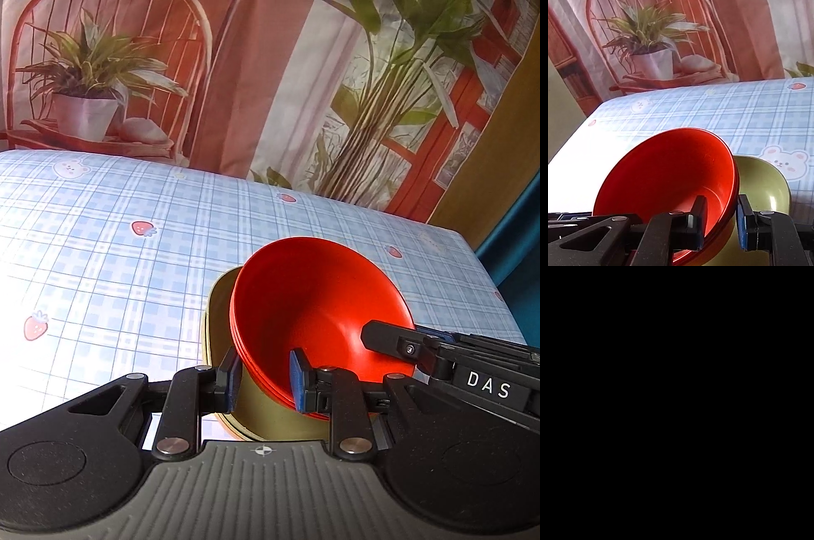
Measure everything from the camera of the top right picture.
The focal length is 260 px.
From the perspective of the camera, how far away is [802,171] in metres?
0.265

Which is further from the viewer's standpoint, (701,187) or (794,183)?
(794,183)

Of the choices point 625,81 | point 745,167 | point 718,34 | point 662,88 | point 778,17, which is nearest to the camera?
point 745,167

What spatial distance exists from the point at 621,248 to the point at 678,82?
0.623 m

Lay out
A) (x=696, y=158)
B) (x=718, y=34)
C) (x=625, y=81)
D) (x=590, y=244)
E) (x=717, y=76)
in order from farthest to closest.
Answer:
(x=625, y=81), (x=717, y=76), (x=718, y=34), (x=696, y=158), (x=590, y=244)

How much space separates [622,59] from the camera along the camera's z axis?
731 mm

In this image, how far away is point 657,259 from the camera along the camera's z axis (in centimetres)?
6.5

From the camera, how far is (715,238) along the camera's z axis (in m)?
0.130

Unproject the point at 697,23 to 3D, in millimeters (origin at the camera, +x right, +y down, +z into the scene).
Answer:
(31, -240, 537)

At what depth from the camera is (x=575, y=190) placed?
423 mm

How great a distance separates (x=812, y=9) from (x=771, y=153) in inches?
11.66

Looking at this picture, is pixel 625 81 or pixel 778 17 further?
pixel 625 81

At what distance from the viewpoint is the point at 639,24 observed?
60.9 centimetres

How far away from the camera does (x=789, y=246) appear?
6.6 cm

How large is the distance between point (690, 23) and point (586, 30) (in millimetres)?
369

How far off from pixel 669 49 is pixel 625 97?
16.8cm

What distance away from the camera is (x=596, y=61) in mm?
805

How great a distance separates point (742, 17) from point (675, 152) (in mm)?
394

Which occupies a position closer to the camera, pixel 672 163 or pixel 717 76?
pixel 672 163

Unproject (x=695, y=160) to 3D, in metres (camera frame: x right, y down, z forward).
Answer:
(0.011, 0.021, 0.197)

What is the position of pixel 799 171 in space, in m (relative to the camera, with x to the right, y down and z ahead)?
(0.132, 0.043, 0.266)

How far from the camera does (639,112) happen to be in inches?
21.34

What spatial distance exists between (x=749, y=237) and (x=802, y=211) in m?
0.170
